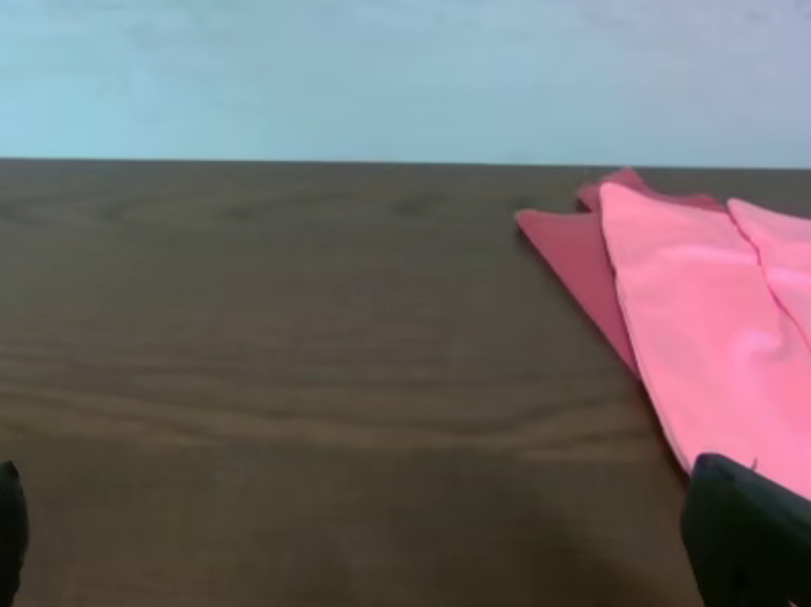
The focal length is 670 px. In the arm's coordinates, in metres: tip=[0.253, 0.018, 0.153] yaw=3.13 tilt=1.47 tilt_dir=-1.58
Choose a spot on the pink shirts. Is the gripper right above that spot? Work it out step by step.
Pink shirts: at (748, 356)
Going straight down, the gripper lands: below the image
Gap right in the image ≈ 0.207 m
Gap up in the image ≈ 0.221 m
Image right, in the arm's axes = (cos(yaw), sin(yaw)) = (cos(3.13), sin(3.13)) = (-1.000, 0.012)
Image up, in the arm's axes = (-sin(yaw), cos(yaw)) = (-0.012, -1.000)
Move = gap right · image right + gap up · image up = 0.207 · (-1.000, 0.012) + 0.221 · (-0.012, -1.000) = (-0.210, -0.219) m
New position = tip + move = (0.253, 0.018) + (-0.210, -0.219) = (0.043, -0.201) m
Distance to move = √((-0.210)² + (-0.219)²) = 0.303 m
Lined up (within 0.02 m)? 0.303 ≥ 0.02, so no
